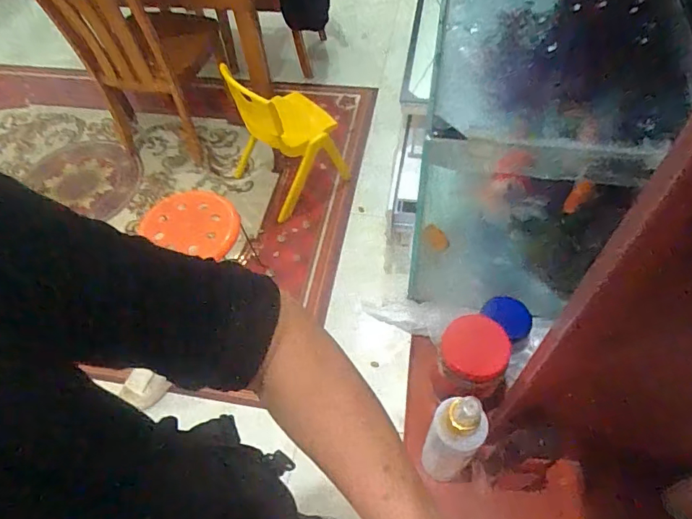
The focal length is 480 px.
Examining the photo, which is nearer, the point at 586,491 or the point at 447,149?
the point at 447,149

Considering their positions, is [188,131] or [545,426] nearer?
[545,426]

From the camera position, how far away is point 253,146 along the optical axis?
1748mm

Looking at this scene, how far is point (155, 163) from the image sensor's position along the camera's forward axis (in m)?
1.821

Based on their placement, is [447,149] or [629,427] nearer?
[447,149]

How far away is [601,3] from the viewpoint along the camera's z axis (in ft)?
1.738

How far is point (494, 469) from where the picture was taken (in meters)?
0.536

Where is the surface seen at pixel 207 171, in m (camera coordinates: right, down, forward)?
(-0.529, -0.336, 1.814)

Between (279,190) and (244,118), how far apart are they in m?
0.356

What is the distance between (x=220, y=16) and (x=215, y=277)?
5.213 ft

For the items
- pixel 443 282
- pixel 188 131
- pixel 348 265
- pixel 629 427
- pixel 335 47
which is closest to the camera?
pixel 629 427

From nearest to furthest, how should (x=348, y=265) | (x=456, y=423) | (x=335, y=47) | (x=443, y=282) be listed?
(x=456, y=423) < (x=443, y=282) < (x=348, y=265) < (x=335, y=47)

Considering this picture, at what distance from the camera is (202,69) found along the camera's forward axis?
1906mm

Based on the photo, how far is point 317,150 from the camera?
1705mm

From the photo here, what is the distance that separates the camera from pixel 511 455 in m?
0.534

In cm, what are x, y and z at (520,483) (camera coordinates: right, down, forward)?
(19.3, 24.9, 53.1)

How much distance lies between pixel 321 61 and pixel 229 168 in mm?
892

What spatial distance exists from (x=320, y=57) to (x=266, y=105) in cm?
101.8

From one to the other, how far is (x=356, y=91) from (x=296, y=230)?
766 millimetres

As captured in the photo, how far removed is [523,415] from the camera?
52.7 centimetres

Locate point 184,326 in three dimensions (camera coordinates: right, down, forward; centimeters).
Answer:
(-12.0, 5.0, 35.3)

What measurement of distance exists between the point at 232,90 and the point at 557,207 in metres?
1.221

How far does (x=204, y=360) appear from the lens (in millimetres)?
369
